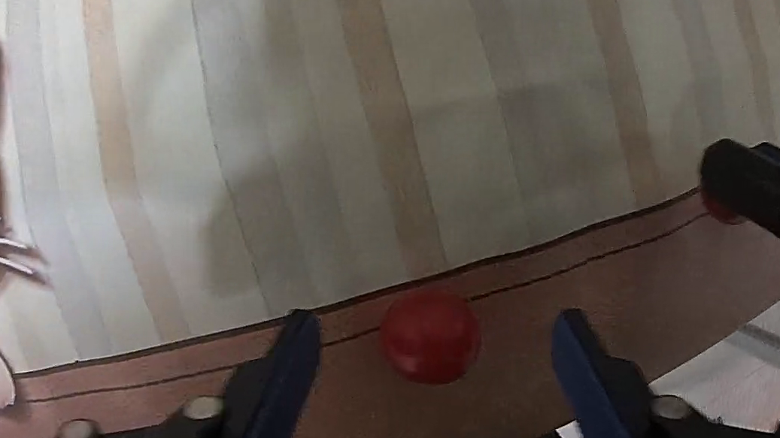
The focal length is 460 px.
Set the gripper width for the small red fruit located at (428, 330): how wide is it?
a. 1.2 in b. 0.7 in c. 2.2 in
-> a
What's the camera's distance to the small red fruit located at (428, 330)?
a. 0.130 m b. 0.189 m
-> a
